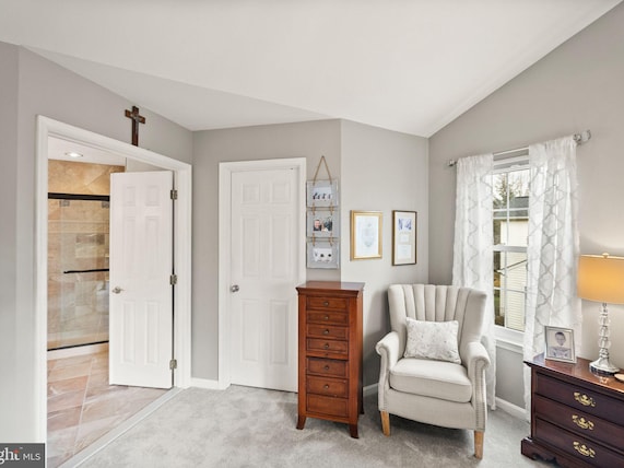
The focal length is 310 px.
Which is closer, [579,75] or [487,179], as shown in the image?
[579,75]

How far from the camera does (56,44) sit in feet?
5.43

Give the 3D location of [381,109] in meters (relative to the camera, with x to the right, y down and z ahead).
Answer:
(0.60, -1.05, 2.61)

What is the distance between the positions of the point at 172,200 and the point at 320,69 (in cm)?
178

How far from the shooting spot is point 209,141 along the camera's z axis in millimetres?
2970

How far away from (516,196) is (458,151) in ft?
2.13

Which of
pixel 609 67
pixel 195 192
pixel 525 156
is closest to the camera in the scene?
pixel 609 67

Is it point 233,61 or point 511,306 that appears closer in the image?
point 233,61

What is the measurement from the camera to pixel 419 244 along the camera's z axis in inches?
122

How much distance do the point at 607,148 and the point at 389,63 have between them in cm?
149

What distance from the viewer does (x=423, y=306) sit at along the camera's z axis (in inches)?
105

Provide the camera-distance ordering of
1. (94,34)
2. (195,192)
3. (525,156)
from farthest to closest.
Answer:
(195,192), (525,156), (94,34)

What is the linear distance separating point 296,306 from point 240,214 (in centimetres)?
100

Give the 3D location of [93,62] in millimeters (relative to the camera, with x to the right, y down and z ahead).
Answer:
(-1263, -991, 1819)

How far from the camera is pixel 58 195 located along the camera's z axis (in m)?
3.74

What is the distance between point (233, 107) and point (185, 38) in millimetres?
764

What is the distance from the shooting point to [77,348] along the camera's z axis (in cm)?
375

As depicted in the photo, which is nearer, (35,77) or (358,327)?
(35,77)

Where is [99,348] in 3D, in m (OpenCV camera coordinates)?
(-2.61, 1.41, 3.87)

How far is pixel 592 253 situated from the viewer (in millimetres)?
1992

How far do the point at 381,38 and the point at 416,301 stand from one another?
202 cm

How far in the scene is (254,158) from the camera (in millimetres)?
2858

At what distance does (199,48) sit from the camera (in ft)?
5.91
